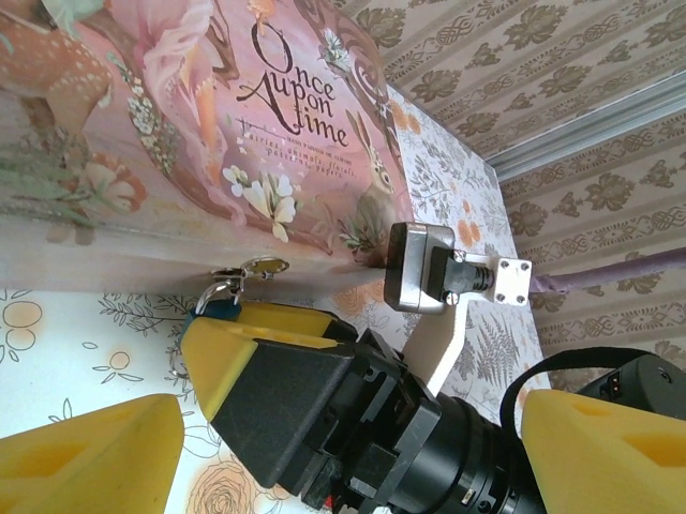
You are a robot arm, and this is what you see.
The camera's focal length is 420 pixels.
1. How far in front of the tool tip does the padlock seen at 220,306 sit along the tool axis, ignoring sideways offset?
0.098 meters
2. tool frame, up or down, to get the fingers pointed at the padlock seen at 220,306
down
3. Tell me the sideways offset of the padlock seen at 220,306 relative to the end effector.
0.062 meters left
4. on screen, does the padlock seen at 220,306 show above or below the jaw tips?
above
